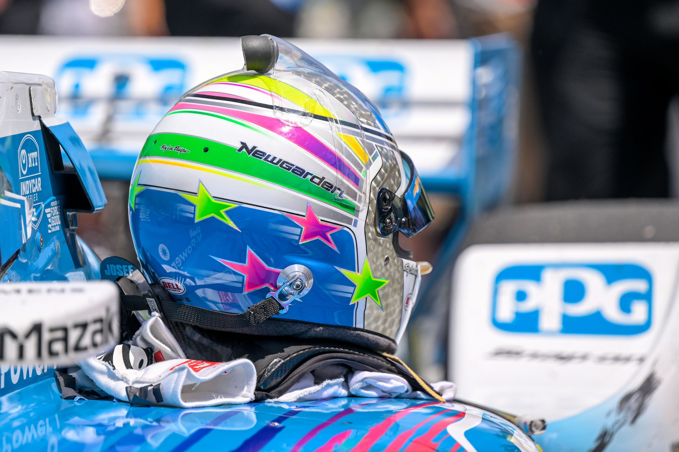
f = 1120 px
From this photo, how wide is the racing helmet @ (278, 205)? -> ~28.8 centimeters
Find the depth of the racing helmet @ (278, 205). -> ~106.0 centimeters
